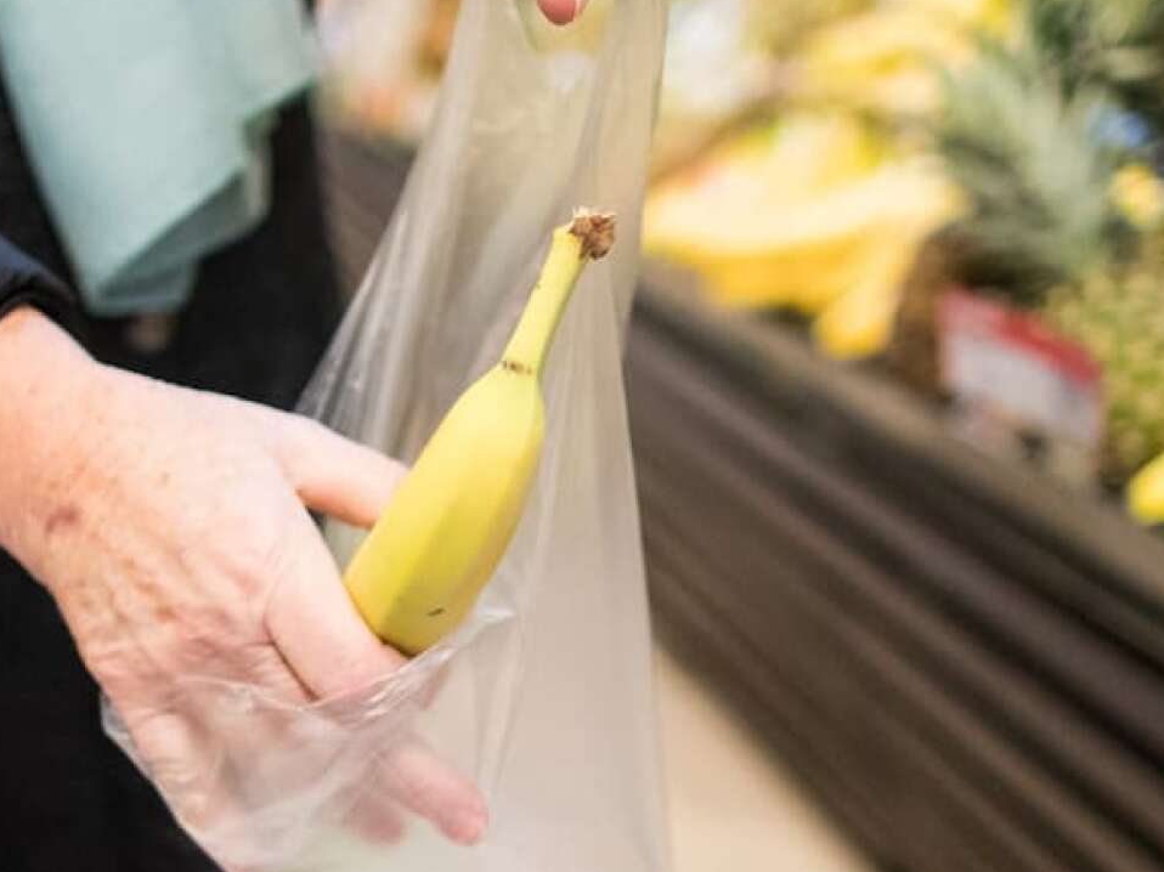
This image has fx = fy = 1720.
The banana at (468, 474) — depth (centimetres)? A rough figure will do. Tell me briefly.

It's about 48 cm away.

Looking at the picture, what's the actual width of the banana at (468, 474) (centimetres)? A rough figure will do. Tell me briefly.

It's about 3 cm across.

